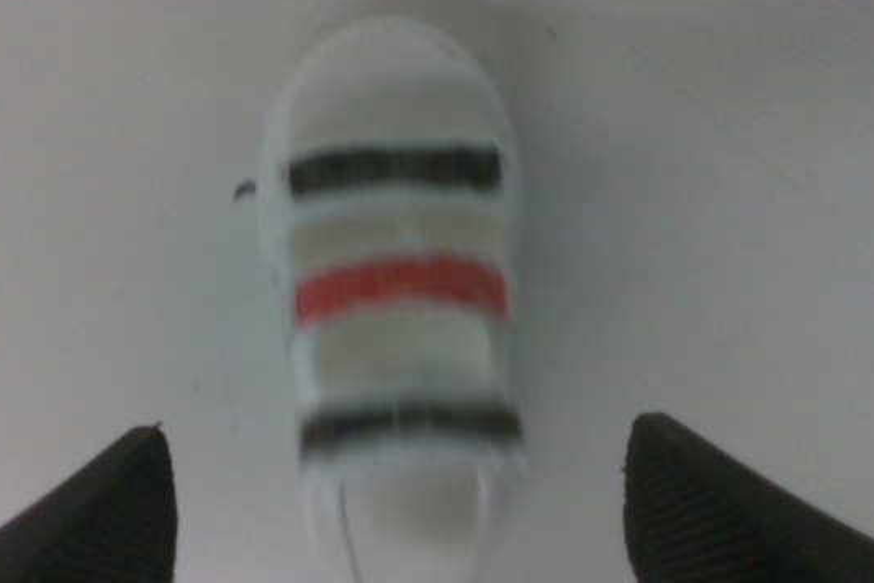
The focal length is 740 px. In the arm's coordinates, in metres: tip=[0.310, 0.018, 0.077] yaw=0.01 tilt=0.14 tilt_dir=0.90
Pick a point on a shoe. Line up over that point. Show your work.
Shoe: at (398, 289)
Where the gripper would land: (382, 419)
Gap right in the image: about 0.004 m
Gap up in the image: about 0.024 m
Image right, in the arm's axes = (cos(yaw), sin(yaw)) = (cos(0.01), sin(0.01)) = (1.000, 0.010)
Image up, in the arm's axes = (-sin(yaw), cos(yaw)) = (-0.010, 1.000)
Move = gap right * image right + gap up * image up = 0.004 * (1.000, 0.010) + 0.024 * (-0.010, 1.000) = (0.004, 0.024) m
New position = tip + move = (0.310, 0.018) + (0.004, 0.024) = (0.314, 0.042) m
Distance to move = sqrt(0.004^2 + 0.024^2) = 0.024 m
Lined up to begin with (within 0.02 m)? 0.024 >= 0.02, so no
